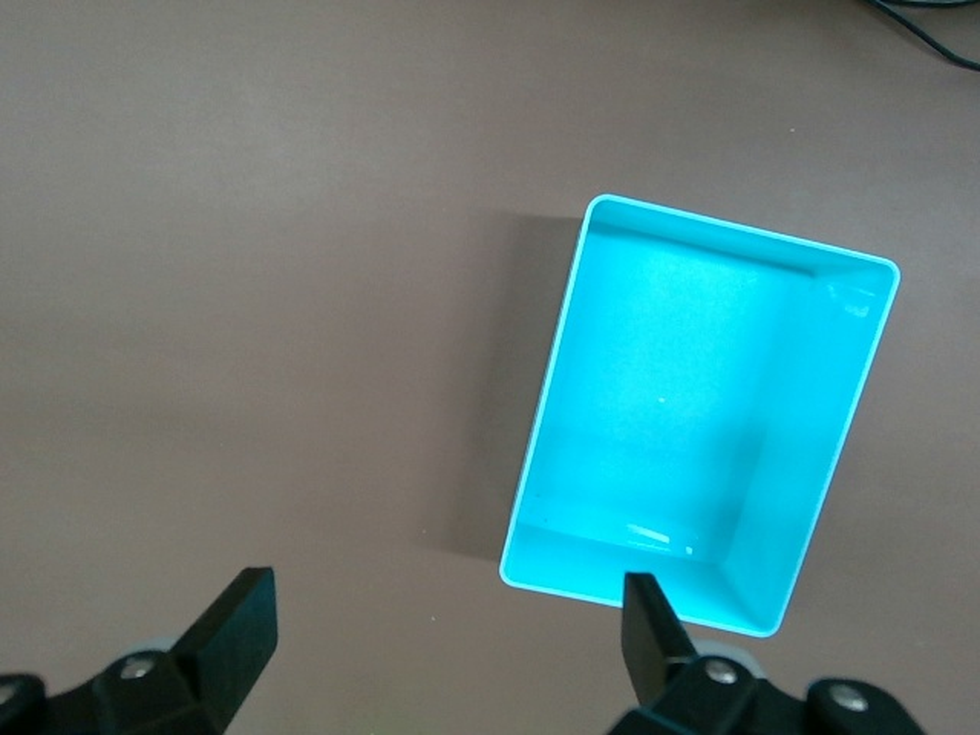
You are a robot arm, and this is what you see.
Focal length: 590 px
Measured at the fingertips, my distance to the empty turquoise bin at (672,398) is 0.437 meters.
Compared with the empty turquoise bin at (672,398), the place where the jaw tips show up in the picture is lower.
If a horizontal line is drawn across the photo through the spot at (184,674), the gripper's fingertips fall above it.
